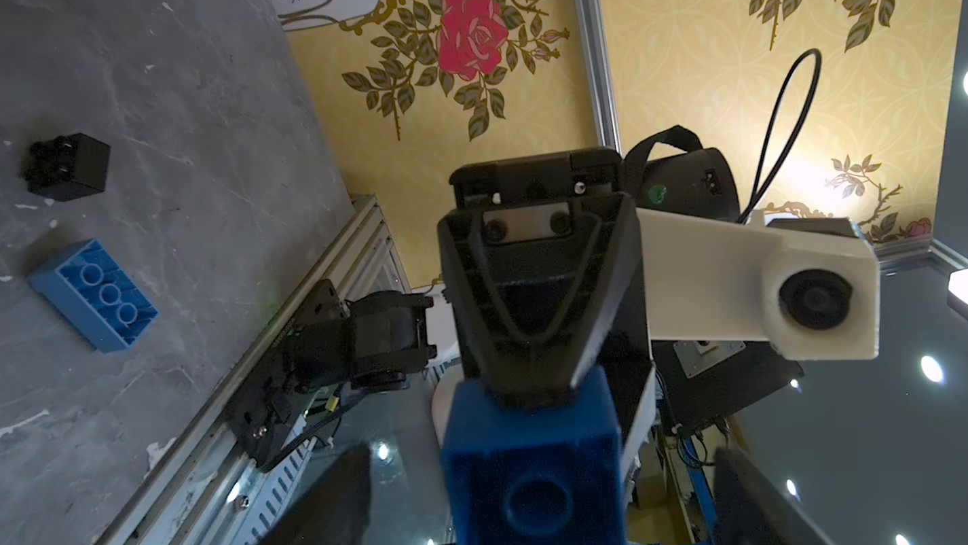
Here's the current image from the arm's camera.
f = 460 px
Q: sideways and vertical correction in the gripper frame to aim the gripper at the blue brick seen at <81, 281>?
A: Left by 10.9 inches, down by 2.8 inches.
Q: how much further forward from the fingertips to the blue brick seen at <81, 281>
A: 6.6 inches.
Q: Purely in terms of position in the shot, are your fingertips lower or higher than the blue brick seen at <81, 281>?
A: Lower.
